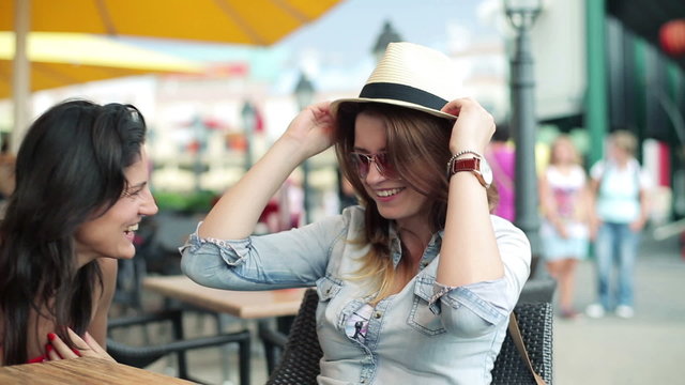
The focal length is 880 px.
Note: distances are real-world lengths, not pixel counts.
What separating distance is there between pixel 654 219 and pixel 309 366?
2883 centimetres

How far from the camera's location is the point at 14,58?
591cm

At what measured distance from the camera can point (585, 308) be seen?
8.65 meters

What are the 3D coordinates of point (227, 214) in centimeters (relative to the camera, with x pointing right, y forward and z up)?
(-28, 214, -5)

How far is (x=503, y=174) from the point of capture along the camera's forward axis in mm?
6570

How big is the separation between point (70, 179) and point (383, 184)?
0.70 metres

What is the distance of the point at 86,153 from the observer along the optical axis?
1973 millimetres

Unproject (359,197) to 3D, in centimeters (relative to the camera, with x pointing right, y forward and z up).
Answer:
(4, 226, -1)

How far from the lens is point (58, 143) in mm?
1968

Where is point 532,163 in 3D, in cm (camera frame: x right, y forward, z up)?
(122, 564, 19)

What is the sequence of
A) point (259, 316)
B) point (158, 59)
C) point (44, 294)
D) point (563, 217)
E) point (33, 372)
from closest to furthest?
point (33, 372), point (44, 294), point (259, 316), point (563, 217), point (158, 59)

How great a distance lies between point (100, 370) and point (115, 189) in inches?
19.2

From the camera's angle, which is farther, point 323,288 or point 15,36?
point 15,36

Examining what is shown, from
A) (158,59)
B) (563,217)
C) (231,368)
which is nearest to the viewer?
(231,368)

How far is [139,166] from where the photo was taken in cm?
208

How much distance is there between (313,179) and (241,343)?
33032mm

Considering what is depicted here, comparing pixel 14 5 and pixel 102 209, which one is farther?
pixel 14 5

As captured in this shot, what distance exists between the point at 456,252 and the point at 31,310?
0.99 meters

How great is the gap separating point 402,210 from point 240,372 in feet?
4.53

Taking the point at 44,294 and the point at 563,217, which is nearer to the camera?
the point at 44,294

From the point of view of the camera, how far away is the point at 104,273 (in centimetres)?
229

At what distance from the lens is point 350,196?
6.85 meters

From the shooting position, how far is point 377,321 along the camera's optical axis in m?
1.95
